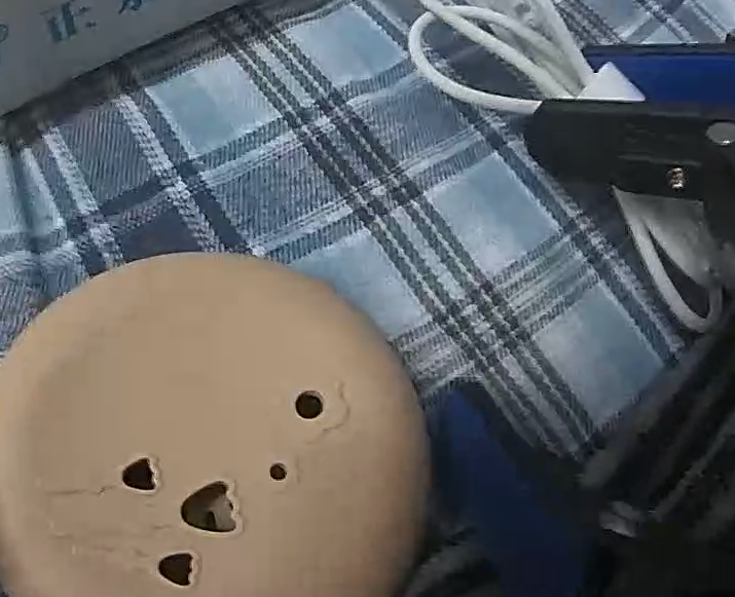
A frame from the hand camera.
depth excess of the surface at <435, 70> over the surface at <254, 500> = 62 millimetres.
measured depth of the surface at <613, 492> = 117 millimetres.
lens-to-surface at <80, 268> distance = 128 millimetres.
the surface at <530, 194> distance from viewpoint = 156 millimetres.
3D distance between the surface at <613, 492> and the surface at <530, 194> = 76 millimetres.
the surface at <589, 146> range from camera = 130 millimetres.
